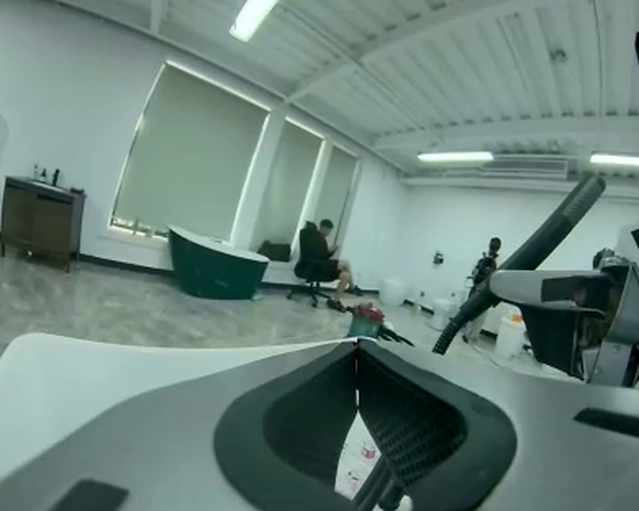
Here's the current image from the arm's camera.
Question: Depth of the spot at (556, 146) from the viewer in cm?
Answer: 233

Question: Depth of the spot at (405, 307) from the viewer in cm?
Answer: 504

Question: If I'm looking through this camera, how far away is the spot at (300, 102) in cm?
Answer: 341

